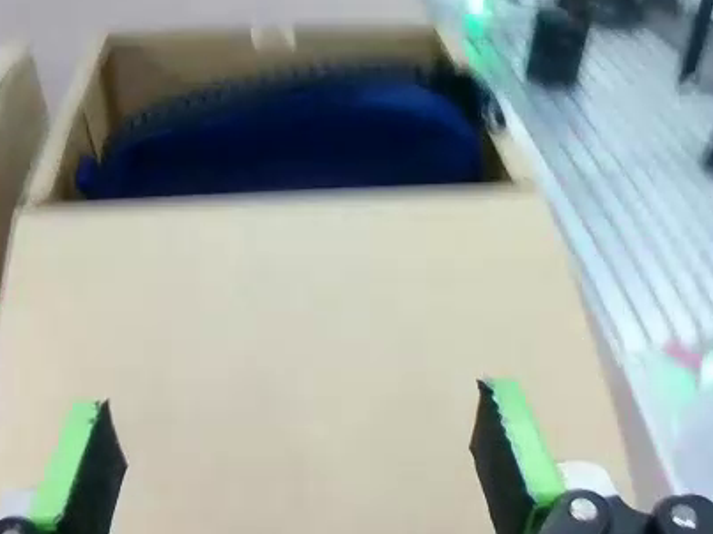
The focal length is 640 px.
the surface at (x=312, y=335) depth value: 24.0 cm.
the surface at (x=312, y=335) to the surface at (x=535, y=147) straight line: 53.7 cm.
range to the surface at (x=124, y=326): 23.3 cm.
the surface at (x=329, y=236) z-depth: 26.7 cm.
